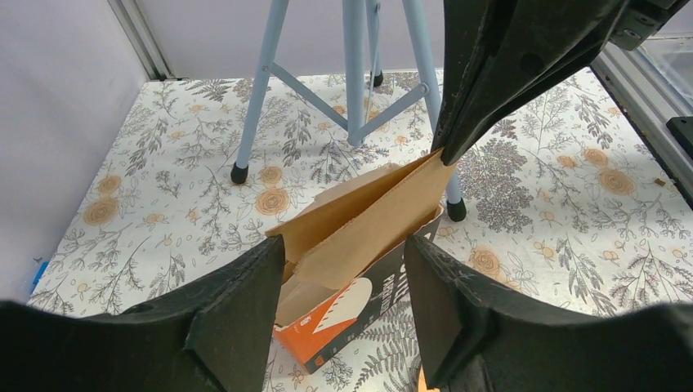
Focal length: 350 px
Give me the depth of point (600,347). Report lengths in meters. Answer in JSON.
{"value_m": 0.039}
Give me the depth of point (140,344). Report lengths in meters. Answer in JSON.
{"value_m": 0.048}
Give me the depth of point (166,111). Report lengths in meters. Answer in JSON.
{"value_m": 0.514}
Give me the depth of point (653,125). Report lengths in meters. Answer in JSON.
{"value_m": 0.463}
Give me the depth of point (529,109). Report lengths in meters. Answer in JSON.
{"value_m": 0.492}
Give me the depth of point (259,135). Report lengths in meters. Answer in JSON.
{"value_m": 0.478}
